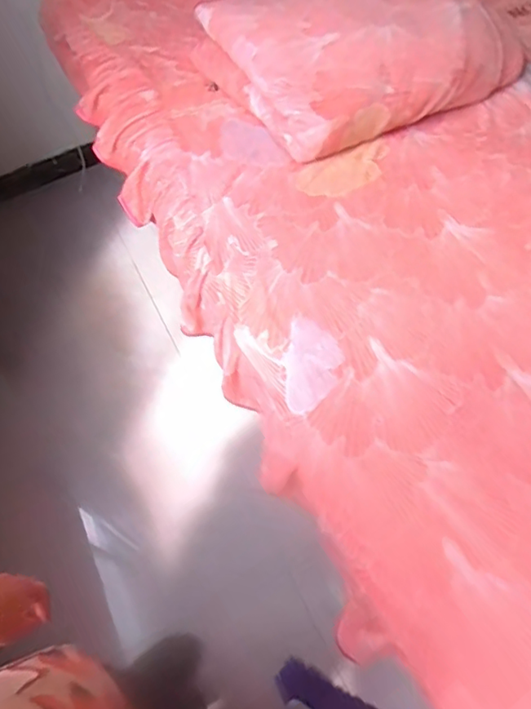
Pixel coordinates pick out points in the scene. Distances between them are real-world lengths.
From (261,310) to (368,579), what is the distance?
0.39m

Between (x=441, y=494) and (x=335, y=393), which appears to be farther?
(x=335, y=393)

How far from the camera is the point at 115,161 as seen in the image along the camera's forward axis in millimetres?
1151

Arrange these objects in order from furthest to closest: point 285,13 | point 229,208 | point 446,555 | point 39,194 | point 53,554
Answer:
1. point 39,194
2. point 53,554
3. point 285,13
4. point 229,208
5. point 446,555

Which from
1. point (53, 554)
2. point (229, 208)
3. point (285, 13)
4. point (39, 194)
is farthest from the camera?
point (39, 194)

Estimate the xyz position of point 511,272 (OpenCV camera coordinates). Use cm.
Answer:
(37.7, -12.7, 86.8)

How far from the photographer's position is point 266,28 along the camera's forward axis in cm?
104.7

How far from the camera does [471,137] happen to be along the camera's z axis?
1.05 metres

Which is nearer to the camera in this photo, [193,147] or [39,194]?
[193,147]

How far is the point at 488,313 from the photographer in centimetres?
83.3

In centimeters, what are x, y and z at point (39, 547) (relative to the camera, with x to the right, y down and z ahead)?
(-57.9, 49.2, 146.8)

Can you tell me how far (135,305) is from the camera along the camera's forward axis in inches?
63.80

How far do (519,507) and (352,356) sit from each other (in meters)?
0.28

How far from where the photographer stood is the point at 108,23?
124.6cm

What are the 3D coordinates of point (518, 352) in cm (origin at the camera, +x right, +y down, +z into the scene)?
(35.1, -0.3, 79.0)

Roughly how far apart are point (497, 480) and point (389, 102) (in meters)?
0.67

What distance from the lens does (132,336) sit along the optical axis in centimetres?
163.1

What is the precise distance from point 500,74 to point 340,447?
840 millimetres

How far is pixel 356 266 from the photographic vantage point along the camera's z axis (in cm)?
88.1

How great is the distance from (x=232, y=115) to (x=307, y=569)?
1085mm

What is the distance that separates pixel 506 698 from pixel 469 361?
394mm

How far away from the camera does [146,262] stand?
1.60 meters
